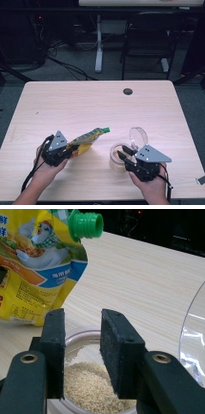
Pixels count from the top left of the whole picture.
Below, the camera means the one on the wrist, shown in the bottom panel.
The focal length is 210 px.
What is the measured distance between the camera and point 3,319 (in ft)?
0.825

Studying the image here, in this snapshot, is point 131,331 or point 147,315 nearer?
point 131,331

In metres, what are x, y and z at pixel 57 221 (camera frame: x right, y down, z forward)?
(-0.040, -0.079, 0.179)

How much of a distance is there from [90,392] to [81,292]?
0.238m

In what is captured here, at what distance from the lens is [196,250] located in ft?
6.430

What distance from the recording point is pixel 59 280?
0.727 feet

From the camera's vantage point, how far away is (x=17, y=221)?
174mm

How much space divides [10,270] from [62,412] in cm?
16.3

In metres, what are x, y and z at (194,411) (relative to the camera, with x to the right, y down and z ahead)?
(0.022, 0.024, 0.054)

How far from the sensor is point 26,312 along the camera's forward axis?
0.250m

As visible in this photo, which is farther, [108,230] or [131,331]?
[108,230]

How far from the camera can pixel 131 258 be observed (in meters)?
0.495

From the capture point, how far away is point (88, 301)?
34.8cm

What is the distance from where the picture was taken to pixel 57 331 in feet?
0.263

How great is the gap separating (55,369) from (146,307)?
11.55 inches

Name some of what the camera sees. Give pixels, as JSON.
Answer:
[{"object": "green cap", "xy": [85, 223]}]

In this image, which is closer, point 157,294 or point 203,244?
point 157,294

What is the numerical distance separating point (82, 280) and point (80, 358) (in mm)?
250
